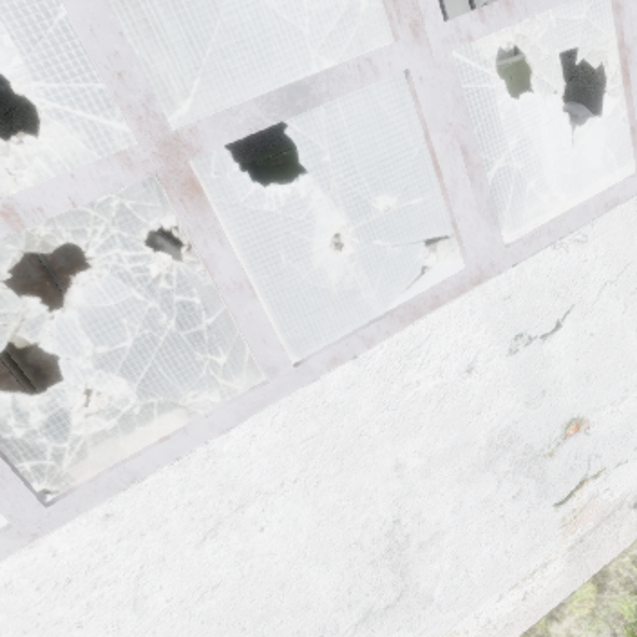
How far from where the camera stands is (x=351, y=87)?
2.89m

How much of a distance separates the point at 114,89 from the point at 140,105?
0.10m

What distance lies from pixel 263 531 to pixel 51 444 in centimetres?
696

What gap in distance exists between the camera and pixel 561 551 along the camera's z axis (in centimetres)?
397

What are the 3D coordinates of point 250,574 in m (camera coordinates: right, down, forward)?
(-0.36, 1.41, 3.11)

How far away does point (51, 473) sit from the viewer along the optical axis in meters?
10.6

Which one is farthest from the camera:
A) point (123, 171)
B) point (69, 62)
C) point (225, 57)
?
point (225, 57)

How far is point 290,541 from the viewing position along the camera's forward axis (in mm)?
3161

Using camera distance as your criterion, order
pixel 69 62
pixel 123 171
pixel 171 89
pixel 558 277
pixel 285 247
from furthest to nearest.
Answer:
1. pixel 69 62
2. pixel 285 247
3. pixel 171 89
4. pixel 558 277
5. pixel 123 171

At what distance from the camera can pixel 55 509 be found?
9.05 feet

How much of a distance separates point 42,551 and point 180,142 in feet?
6.29

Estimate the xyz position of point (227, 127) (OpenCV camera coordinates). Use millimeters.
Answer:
(-368, -805, 2739)

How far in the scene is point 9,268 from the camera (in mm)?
8491

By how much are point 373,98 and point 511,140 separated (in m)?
10.4

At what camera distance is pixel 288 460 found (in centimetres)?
307

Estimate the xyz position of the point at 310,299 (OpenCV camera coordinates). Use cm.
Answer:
(-10, -37, 1367)

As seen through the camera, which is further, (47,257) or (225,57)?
(225,57)

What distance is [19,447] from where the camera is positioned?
12559 mm

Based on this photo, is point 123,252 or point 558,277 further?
point 123,252

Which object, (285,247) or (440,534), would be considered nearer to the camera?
(440,534)

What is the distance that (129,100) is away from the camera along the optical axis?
8.54 ft

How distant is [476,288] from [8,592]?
9.06 ft

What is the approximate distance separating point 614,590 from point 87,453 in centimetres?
776
